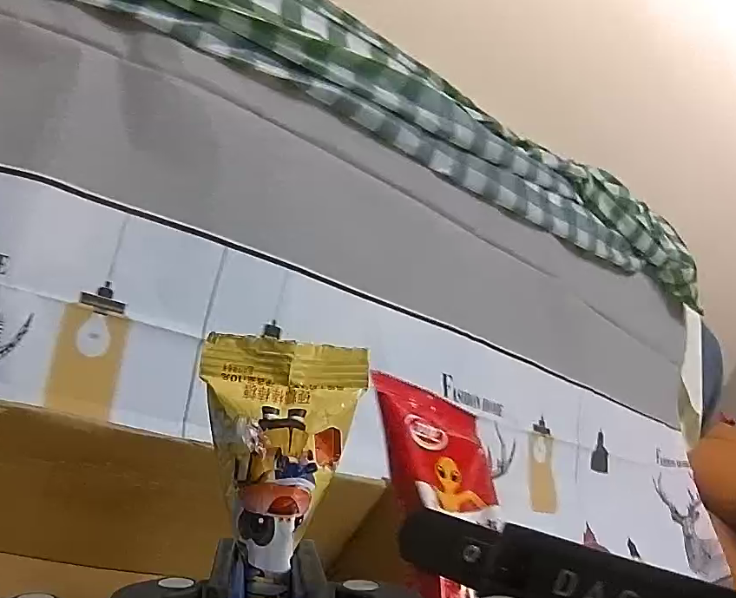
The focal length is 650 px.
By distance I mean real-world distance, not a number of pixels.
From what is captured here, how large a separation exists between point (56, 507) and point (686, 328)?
1275 millimetres

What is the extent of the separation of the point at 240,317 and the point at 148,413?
12.5 centimetres

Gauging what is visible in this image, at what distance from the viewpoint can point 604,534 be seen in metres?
0.892

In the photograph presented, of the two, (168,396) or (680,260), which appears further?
(680,260)

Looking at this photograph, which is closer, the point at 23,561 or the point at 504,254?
the point at 23,561

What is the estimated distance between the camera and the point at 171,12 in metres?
0.516

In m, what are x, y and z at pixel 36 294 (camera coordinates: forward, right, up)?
(0.473, -0.266, 0.010)

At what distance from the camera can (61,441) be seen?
0.297 m

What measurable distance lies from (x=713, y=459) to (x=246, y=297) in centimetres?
114.8

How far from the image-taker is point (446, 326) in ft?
2.506

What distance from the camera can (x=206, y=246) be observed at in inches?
22.39

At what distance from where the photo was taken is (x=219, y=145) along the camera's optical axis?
1.864ft

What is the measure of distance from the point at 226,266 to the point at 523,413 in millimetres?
467

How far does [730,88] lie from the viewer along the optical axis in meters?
1.318

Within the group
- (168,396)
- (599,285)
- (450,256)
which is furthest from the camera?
(599,285)

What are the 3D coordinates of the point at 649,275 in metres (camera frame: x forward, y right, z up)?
(1.119, 0.524, 0.058)

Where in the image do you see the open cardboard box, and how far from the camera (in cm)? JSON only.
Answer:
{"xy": [45, 498], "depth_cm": 30.5}

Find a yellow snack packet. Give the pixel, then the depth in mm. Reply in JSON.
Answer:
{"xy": [279, 445], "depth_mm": 138}

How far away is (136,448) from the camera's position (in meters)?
0.322
